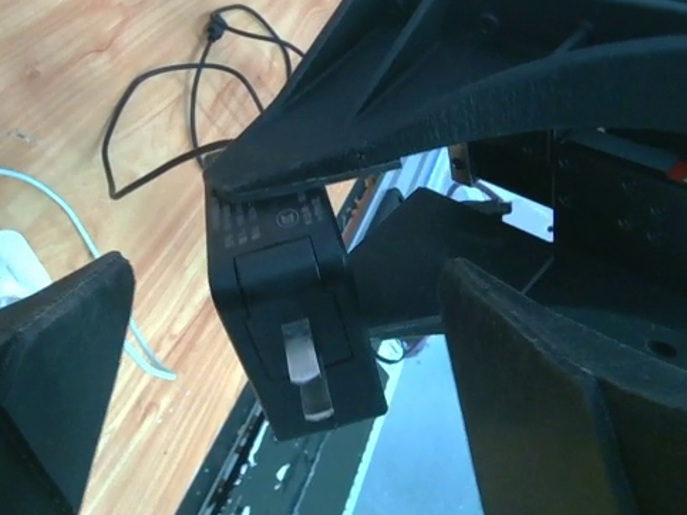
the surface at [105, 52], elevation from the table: 0.0 cm
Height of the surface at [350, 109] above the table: 25.9 cm
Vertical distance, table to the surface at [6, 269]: 2.7 cm
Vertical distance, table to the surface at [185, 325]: 0.0 cm
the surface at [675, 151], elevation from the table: 31.8 cm
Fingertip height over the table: 24.1 cm
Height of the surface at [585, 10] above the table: 31.3 cm
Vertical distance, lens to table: 33.9 cm
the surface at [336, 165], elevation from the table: 25.8 cm
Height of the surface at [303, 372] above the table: 24.3 cm
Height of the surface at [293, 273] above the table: 25.2 cm
